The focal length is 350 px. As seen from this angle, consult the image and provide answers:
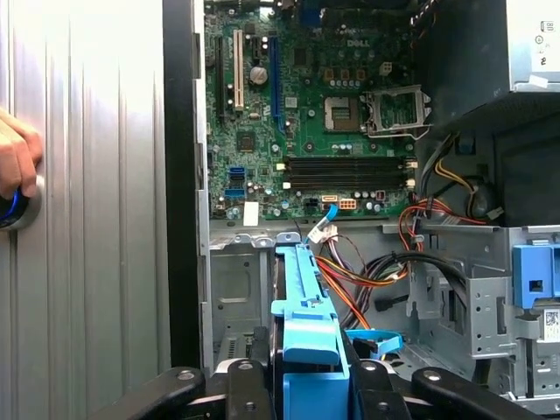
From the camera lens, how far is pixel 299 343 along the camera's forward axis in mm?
108

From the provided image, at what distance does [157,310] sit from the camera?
394mm

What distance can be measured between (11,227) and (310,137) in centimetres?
34.1

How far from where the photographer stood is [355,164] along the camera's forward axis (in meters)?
0.390

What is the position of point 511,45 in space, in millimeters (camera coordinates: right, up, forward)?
(180, 131, 265)

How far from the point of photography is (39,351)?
38.2cm

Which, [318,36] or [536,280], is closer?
[536,280]

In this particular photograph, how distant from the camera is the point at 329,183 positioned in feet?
1.271

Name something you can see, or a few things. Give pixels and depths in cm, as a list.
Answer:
- ribbed table (87, 219): 39.0 cm
- round button (10, 206): 35.4 cm

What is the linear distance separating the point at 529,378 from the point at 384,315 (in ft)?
0.543

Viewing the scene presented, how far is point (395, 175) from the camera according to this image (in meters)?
0.394

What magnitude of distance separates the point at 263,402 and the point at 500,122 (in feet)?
1.230

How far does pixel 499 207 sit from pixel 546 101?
5.94 inches

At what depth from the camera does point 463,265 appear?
1.035ft

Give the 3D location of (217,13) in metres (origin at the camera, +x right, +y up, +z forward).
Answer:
(-0.070, 0.225, 0.385)

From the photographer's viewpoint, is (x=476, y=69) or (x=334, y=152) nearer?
(x=476, y=69)

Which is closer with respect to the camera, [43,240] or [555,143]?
[555,143]

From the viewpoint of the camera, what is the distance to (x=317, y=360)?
105 mm
